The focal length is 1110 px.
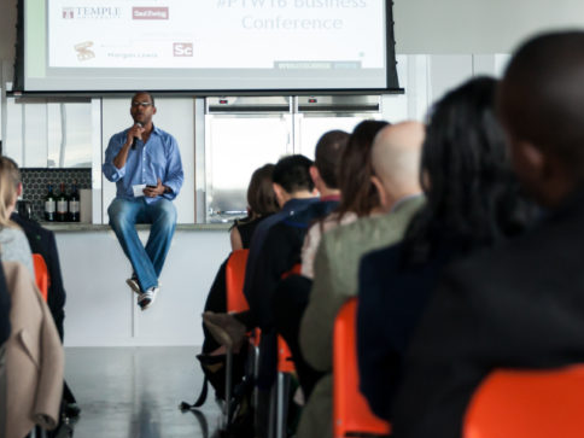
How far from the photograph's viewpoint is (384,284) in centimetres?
205

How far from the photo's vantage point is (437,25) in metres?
9.81

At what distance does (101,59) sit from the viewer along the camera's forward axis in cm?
843

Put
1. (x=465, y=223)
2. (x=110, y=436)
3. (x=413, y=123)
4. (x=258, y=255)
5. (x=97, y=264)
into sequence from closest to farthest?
1. (x=465, y=223)
2. (x=413, y=123)
3. (x=258, y=255)
4. (x=110, y=436)
5. (x=97, y=264)

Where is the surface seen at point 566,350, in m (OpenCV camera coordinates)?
(0.31, 0.15, 1.30)

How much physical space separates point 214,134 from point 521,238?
783 cm

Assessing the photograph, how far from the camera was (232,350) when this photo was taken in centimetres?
458

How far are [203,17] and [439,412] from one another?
7.38m

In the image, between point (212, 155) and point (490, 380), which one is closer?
point (490, 380)

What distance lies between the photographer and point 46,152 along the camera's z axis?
9160 millimetres

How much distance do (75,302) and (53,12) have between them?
8.22 ft

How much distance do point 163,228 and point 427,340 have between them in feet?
18.5

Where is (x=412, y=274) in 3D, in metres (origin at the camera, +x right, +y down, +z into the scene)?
(0.21, 0.10, 2.02)

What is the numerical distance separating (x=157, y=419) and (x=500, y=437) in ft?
13.2

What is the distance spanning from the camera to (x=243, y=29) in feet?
28.0

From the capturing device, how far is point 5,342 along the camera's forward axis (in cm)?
343

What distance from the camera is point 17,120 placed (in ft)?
30.1

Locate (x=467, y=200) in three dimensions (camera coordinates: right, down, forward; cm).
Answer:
(31, -3, 204)

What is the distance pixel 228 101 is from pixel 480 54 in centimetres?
233

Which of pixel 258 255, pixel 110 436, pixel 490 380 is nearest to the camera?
pixel 490 380

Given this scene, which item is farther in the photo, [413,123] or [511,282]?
[413,123]

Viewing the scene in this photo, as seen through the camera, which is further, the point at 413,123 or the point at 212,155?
the point at 212,155

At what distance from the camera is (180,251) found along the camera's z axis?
7120mm
